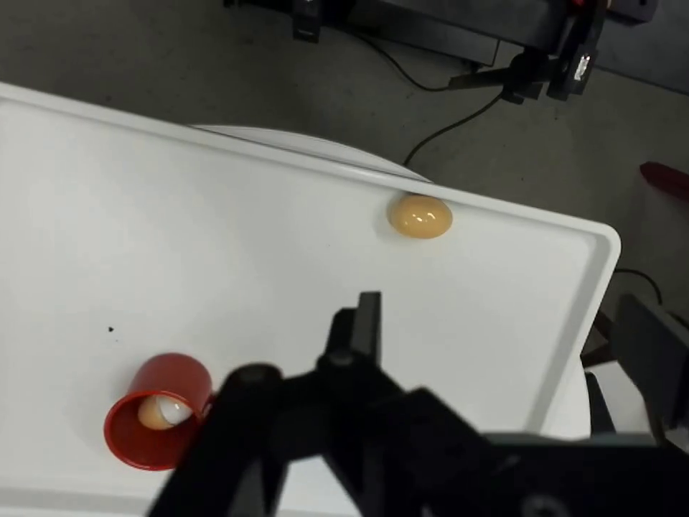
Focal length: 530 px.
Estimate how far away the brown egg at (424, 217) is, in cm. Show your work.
Physical size ≈ 6.5 cm
Edges: (390, 212), (451, 221)
Size in pixels = √((451 − 390)² + (221 − 212)²) = 62 px
Distance = focal length × physical size / size in pixels = 530 × 6.5 / 62 = 55.6 cm
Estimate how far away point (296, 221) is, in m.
0.559
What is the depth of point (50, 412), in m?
0.591
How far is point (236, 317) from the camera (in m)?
0.587
